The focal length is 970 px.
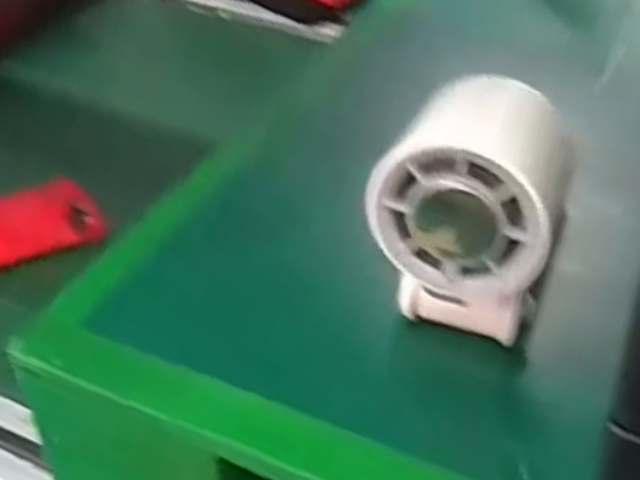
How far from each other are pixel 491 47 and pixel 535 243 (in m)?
0.294

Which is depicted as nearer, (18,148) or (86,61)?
(86,61)

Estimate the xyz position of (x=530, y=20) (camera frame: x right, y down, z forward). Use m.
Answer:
(0.131, -0.137, 0.597)

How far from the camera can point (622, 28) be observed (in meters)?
0.594

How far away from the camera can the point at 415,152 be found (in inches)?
12.64

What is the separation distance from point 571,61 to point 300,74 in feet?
0.589

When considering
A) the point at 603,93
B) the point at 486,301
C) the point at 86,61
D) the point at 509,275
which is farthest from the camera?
the point at 86,61

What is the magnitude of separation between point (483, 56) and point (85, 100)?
493 millimetres

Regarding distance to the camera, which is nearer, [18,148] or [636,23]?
[636,23]

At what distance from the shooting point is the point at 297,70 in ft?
1.707

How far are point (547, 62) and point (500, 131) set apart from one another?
0.890 feet

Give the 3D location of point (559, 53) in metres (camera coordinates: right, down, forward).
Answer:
(0.147, -0.114, 0.588)

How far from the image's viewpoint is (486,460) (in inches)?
15.09

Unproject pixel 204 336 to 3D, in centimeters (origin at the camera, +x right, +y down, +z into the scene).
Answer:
(-4.9, 4.1, 42.1)

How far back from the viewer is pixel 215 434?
340 mm

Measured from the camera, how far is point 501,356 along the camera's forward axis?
380 mm

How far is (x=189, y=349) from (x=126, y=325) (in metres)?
0.029

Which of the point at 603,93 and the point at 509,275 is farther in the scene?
the point at 603,93

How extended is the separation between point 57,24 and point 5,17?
3.86 inches

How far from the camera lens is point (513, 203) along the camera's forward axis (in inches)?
12.45

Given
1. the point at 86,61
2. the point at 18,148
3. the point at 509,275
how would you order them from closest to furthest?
the point at 509,275
the point at 86,61
the point at 18,148

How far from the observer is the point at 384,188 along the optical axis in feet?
1.080

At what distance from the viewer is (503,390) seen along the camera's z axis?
381 mm
